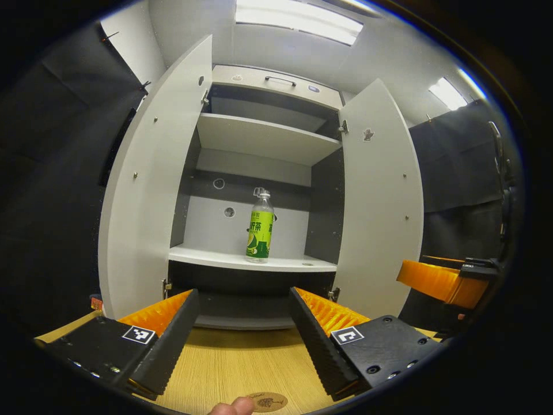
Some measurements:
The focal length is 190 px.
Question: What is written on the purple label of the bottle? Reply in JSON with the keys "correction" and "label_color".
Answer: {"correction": "The label is not purple; it is green and yellowish-green, with writing that is too unclear to read fully.", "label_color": "green"}

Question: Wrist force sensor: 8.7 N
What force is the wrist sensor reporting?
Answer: The wrist sensor is reporting a force of 8.7 N.

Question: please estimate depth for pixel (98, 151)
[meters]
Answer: Around 0.534 meters.

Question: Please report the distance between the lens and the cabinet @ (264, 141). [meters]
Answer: Around 0.602 meters.

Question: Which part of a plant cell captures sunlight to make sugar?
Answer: The chloroplast

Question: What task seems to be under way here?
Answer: Picking up or placing a bottle in a cabinet

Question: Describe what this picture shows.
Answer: A wide-angle view from a gripper with orange-lined fingers shows an open pale cabinet with a green-labelled bottle standing on one of its shelves.

